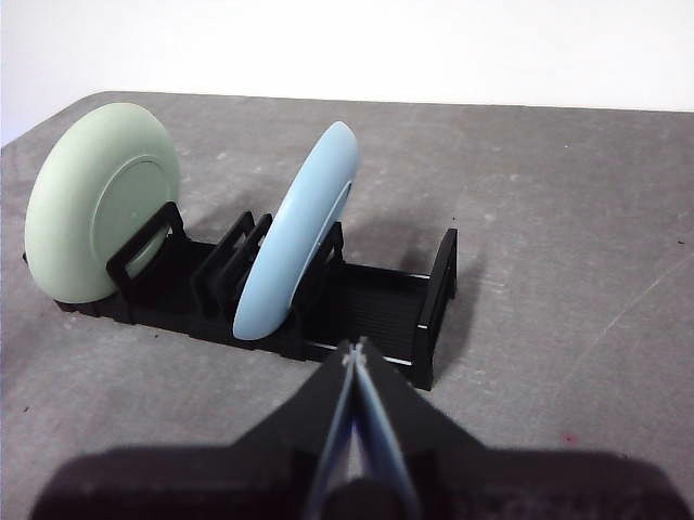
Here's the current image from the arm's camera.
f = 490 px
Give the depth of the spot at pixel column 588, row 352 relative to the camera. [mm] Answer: About 410 millimetres.
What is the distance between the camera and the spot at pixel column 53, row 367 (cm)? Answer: About 46.7 centimetres.
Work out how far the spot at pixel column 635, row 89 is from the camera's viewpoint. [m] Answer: About 0.681 metres.
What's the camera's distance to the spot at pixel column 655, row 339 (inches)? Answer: About 16.2 inches.
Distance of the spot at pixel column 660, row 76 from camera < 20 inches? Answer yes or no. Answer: No.
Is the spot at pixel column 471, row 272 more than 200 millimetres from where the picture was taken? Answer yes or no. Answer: Yes.
